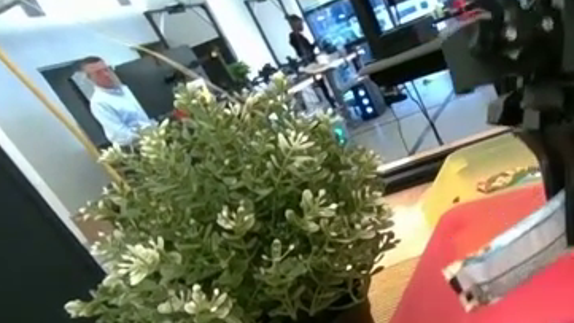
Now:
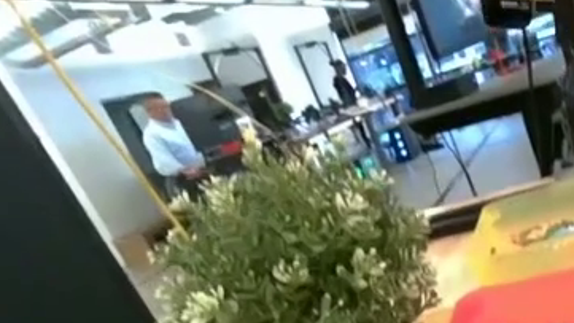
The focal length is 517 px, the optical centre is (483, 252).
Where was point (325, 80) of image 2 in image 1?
[280, 36]
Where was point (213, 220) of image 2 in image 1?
[146, 168]
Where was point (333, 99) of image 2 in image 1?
[290, 57]
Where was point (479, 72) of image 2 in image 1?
[441, 21]
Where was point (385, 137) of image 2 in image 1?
[349, 95]
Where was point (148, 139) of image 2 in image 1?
[96, 108]
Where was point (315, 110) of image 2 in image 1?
[273, 69]
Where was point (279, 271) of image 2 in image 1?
[222, 218]
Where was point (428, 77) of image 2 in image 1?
[389, 28]
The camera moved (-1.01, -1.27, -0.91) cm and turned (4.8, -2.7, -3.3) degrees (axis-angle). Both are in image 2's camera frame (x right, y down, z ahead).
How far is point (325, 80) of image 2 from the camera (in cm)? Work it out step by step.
In image 1: (280, 36)
Lens distortion: small
Without the rotation = (280, 36) rotated by (-4.8, 2.7, 3.3) degrees = (324, 78)
Shift in y = 78 − 80 = -2 px, too small to triangulate
Depth by eye ≈ 483.7 cm
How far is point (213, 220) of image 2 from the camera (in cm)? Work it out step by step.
In image 1: (146, 168)
Lens distortion: small
Without the rotation = (146, 168) rotated by (-4.8, 2.7, 3.3) degrees = (187, 196)
Shift in x = 187 − 213 = -26 px
Pixels from centre = 187 − 483 = -296 px
Depth = (focal length × move right − pixels from centre × move ahead) ÷ shift = (517 × (-1.01) − (-296) × (-0.91)) ÷ (-26) = (-522.17 − 269.36) ÷ (-26) = -791.53 ÷ (-26) = 30.4 cm
